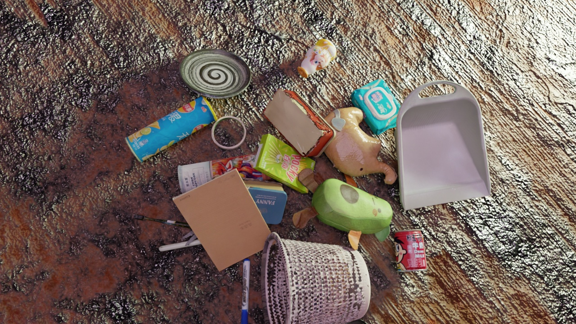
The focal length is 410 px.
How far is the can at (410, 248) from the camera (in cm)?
95.8
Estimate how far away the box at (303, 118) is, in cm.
97.4
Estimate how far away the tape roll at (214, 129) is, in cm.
102.8
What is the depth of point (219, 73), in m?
1.023
